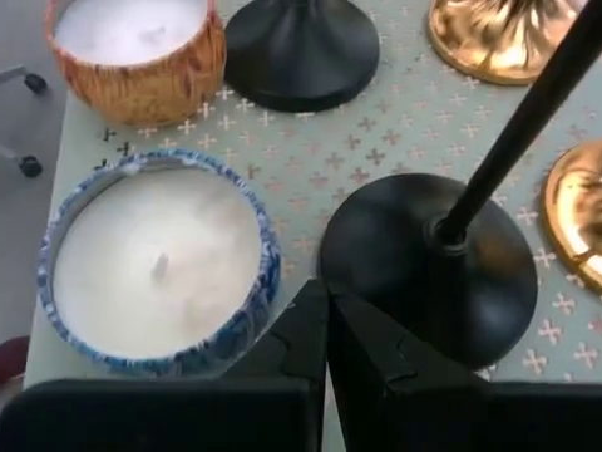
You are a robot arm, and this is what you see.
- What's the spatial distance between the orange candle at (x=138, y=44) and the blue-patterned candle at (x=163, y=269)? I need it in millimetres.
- around 82 mm
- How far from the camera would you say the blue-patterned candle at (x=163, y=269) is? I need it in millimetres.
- around 114 mm
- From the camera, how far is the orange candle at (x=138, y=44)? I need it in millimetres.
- around 140 mm
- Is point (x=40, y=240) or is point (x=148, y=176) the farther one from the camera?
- point (x=40, y=240)
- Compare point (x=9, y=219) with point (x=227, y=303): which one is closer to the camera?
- point (x=227, y=303)
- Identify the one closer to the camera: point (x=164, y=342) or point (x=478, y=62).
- point (x=164, y=342)
